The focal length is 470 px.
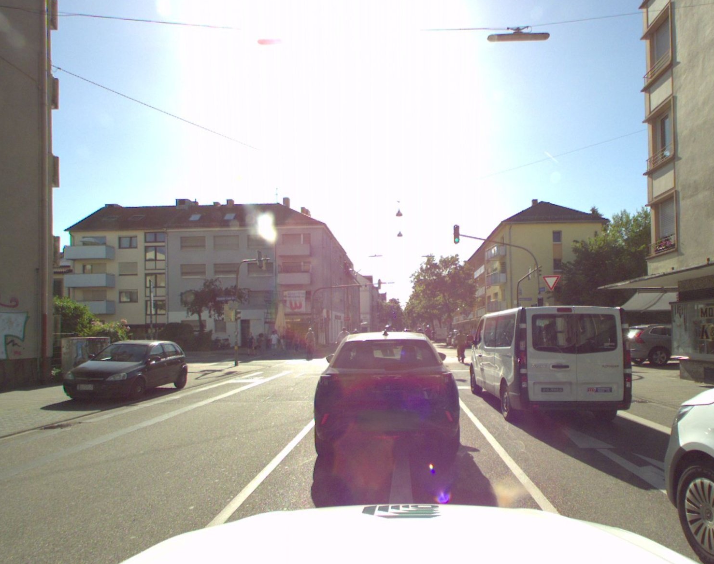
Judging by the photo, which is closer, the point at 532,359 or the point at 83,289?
the point at 532,359

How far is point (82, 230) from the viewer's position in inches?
1988

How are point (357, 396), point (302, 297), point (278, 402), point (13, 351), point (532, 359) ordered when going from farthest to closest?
1. point (302, 297)
2. point (13, 351)
3. point (278, 402)
4. point (532, 359)
5. point (357, 396)

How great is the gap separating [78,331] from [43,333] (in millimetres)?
3621

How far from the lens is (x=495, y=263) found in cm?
5185

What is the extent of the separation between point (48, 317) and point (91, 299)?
39002 millimetres

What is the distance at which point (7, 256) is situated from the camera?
14063mm

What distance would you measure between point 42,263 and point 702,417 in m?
17.2

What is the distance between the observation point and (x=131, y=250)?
165 feet

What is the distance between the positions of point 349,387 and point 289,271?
1722 inches

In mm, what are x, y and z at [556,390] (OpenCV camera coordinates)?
(3125, 1656, 6916)

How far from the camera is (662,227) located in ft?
47.5

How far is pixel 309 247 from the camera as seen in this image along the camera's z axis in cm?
4697

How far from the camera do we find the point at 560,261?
48.2 metres

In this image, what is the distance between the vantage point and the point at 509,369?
7.53 meters

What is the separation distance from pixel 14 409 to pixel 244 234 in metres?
39.5

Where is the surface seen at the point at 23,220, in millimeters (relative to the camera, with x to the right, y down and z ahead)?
(-9621, -1688, 14756)

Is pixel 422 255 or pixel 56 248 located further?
pixel 422 255

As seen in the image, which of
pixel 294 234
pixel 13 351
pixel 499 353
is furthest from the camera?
pixel 294 234

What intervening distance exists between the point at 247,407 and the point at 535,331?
6113 millimetres

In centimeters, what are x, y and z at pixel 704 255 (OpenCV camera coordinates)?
(941, -71, 1202)

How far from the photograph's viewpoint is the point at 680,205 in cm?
1317

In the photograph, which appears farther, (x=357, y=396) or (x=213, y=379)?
(x=213, y=379)
